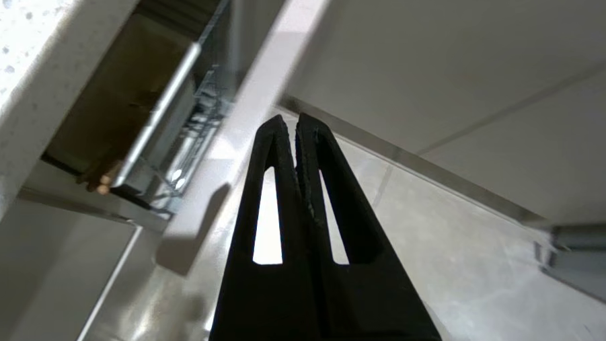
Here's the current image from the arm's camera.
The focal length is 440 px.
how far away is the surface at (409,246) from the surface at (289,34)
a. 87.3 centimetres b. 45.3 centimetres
a
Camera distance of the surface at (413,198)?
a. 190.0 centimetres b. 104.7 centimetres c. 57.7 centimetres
b
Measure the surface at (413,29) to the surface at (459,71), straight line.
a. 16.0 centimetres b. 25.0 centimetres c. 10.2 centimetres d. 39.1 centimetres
c
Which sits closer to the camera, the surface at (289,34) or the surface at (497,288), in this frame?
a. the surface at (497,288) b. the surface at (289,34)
b
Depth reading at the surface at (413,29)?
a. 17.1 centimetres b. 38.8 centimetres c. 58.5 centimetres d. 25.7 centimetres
c
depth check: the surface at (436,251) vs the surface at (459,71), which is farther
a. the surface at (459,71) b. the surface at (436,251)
b
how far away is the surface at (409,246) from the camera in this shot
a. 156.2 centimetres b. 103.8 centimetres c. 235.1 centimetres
b
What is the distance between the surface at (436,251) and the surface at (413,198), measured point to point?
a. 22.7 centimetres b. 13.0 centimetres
b
